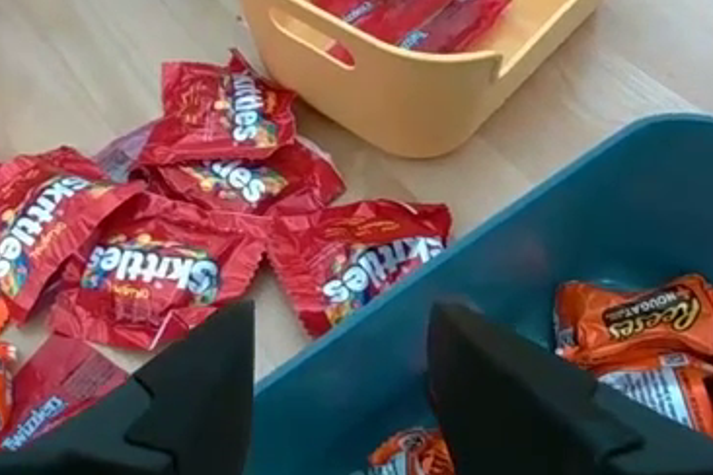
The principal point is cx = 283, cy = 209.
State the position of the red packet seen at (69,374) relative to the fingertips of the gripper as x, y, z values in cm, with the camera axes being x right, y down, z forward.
(-9.5, 4.6, 13.9)
